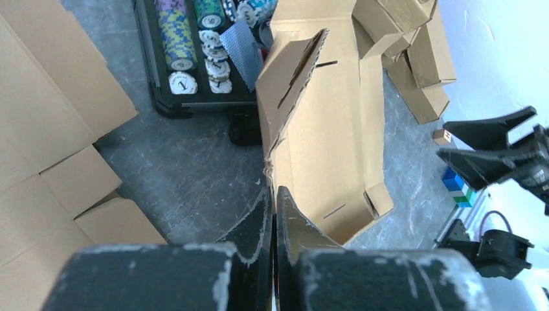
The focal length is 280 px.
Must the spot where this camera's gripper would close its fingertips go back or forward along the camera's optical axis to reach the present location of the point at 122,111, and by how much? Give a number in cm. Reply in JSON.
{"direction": "forward", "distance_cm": 16.0}

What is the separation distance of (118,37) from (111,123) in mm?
140

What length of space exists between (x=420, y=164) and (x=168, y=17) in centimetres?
61.8

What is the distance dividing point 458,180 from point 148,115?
28.09 inches

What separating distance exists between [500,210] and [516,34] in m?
0.510

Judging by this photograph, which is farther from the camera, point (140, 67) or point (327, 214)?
point (327, 214)

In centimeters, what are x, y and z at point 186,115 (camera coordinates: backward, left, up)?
(-37.1, 12.3, 5.5)

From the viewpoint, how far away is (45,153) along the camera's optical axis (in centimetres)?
29.1

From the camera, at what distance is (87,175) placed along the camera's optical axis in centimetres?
30.2

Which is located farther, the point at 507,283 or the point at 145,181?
the point at 507,283

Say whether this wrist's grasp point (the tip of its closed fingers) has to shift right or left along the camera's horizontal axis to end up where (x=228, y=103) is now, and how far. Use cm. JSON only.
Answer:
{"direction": "left", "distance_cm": 6.6}

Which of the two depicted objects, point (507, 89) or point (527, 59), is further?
point (507, 89)

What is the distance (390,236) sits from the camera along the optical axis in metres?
0.573

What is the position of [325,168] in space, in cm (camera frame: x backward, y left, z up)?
(-45.3, -7.5, -2.0)

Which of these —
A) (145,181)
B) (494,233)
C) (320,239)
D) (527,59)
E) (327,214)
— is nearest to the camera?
(320,239)

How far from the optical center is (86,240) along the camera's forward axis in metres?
0.299

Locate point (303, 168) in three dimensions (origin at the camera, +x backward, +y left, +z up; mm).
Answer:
(-422, -38, -18)

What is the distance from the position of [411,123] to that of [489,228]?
15.74 inches

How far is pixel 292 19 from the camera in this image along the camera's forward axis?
0.370m

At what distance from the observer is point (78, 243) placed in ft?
0.967

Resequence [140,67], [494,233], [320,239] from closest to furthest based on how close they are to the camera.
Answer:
1. [320,239]
2. [140,67]
3. [494,233]

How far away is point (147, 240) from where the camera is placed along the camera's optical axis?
321mm

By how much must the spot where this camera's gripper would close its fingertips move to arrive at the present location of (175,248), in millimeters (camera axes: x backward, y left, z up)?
(115, 11, 7)

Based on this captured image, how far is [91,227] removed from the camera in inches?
11.86

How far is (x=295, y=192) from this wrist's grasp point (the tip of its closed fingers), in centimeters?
27.1

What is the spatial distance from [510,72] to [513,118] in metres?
0.333

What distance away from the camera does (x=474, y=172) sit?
16.14 inches
